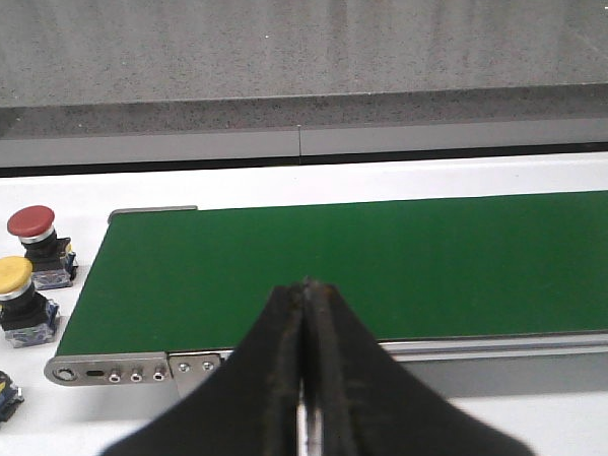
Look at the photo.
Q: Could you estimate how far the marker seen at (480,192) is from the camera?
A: There isn't a marker in this view.
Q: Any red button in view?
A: yes
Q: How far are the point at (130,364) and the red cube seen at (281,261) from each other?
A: I can't see the red cube here.
